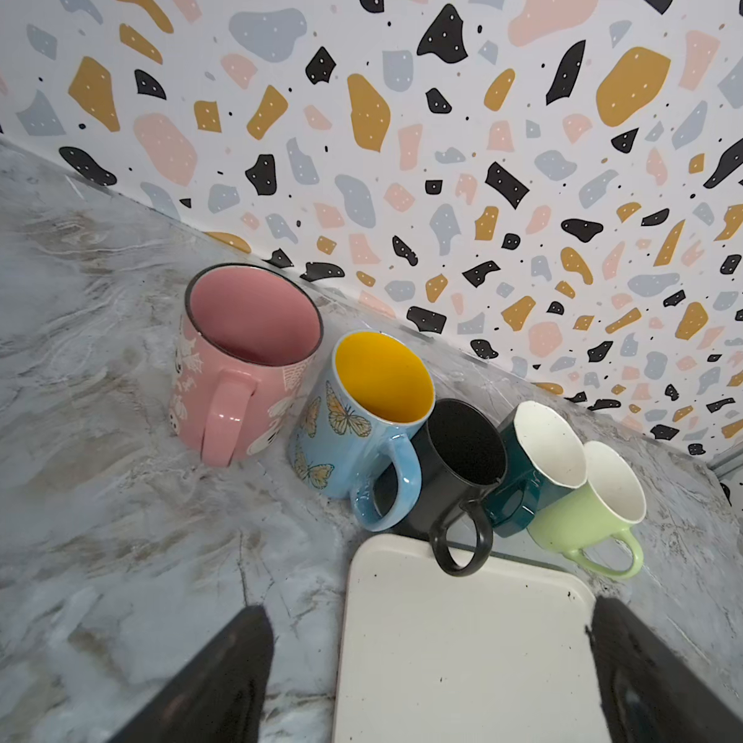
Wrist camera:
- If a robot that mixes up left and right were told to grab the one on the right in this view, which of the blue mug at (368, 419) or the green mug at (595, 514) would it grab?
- the blue mug
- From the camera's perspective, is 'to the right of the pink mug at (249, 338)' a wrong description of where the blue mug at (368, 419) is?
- no
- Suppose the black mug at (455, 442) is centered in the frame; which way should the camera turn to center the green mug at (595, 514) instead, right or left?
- right
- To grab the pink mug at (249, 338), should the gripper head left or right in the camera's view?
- left
